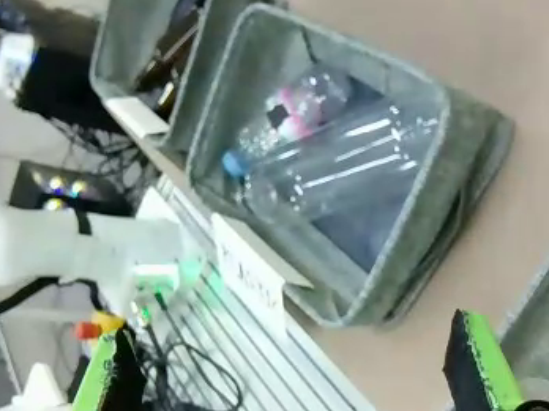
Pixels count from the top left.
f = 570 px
Between the surface at <98, 60> and the surface at <368, 151>, the one lying at greater depth is the surface at <98, 60>.
From the surface at <210, 333> to the surface at <436, 218> it is 0.553 meters.
Along the camera's viewing axis, the surface at <376, 281> is 0.443 meters out.
The z-distance from the camera to the surface at <436, 218> is 0.452 meters.
The estimated distance from the surface at <534, 328> to the surface at <98, 60> is 0.743 meters.
In camera coordinates, the surface at <534, 328> has a depth of 0.381 meters.
The estimated depth of the surface at <210, 333> from the camera is 0.913 meters.
